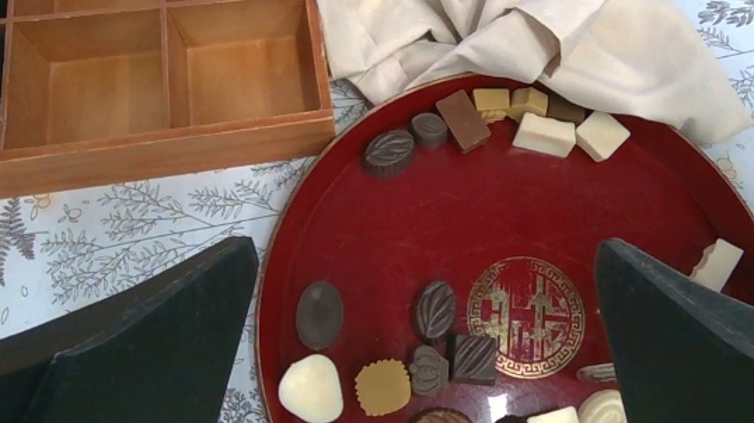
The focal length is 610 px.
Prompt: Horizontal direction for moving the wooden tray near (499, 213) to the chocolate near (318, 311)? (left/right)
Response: Left

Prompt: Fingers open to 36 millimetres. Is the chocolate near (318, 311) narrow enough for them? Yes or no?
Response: Yes

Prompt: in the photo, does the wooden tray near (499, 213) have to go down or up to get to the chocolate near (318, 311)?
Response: Down

